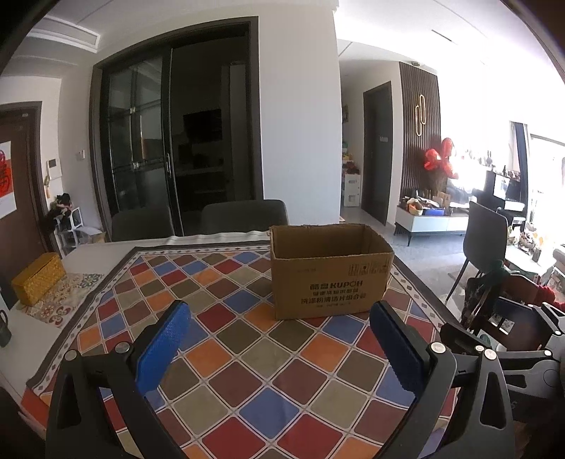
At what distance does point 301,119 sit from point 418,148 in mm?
1793

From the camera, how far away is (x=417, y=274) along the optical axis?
1772 millimetres

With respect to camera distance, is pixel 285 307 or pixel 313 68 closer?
pixel 285 307

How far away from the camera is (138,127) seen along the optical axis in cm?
135.9

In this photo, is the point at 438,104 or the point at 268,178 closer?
the point at 268,178

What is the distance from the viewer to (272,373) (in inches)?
12.14

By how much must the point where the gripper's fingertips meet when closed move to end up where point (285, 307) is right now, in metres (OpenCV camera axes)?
(0.012, 0.095, 0.274)

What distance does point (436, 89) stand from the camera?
1762 millimetres

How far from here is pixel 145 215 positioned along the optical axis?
3.010 feet

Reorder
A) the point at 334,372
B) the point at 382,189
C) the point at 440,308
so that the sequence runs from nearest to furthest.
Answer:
1. the point at 334,372
2. the point at 440,308
3. the point at 382,189

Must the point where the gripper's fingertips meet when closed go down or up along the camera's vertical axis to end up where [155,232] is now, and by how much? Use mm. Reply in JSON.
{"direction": "up", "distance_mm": 70}

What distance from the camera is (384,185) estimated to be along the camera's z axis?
115.01 inches

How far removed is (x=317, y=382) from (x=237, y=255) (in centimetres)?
48.1

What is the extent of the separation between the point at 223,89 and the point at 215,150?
0.841m

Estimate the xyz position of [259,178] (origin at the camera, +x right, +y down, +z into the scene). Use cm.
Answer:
(-14.4, -43.9, 151.0)

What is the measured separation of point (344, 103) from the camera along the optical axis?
141.57 inches

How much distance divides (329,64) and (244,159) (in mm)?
1009

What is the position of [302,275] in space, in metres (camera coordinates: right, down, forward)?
(0.040, 0.062, 0.373)

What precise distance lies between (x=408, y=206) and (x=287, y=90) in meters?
1.823

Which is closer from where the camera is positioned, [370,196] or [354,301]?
[354,301]

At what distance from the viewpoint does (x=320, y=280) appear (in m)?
0.378

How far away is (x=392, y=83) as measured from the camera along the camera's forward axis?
198.3cm

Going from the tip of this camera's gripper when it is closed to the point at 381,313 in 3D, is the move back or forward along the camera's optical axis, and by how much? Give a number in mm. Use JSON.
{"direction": "back", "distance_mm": 31}

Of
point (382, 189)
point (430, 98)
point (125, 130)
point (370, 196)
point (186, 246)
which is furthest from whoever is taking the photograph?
point (370, 196)

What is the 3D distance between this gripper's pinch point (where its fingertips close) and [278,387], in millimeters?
247

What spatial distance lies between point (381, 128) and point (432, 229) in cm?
170.3

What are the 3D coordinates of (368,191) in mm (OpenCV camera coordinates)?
(1518, -823, 3451)
